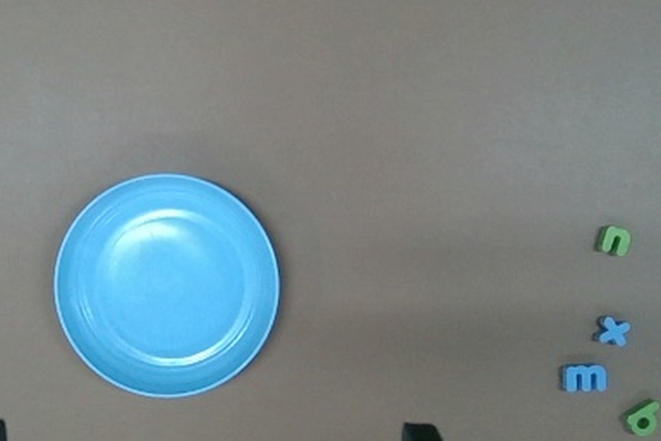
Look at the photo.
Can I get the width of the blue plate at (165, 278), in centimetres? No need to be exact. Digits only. 20
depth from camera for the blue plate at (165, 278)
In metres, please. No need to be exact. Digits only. 0.61
